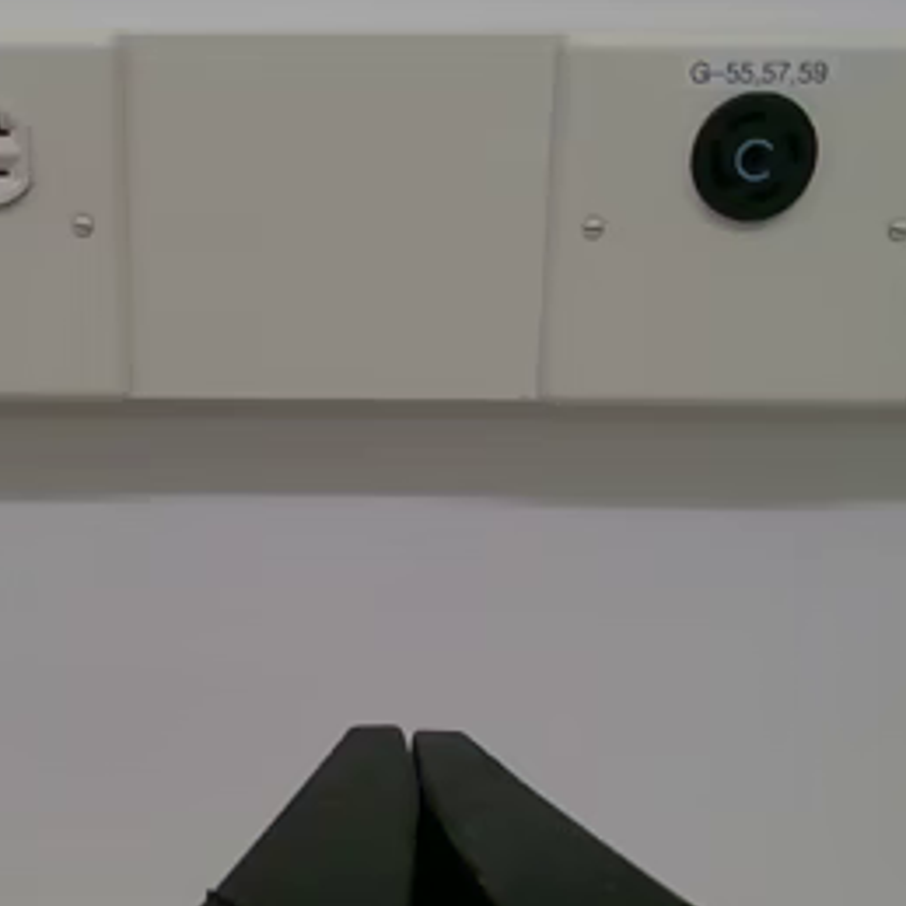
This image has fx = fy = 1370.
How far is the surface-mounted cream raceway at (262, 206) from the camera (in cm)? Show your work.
Physical span ≈ 11.6 cm
Opposite edges: (261, 400), (263, 36)
Span in the image = √((263 - 261)² + (400 - 36)²) = 364 px
Distance = focal length × physical span / span in the image = 1370 × 11.6 / 364 = 43.7 cm
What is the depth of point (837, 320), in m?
0.457
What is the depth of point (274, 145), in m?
0.432
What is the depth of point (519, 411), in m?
0.508
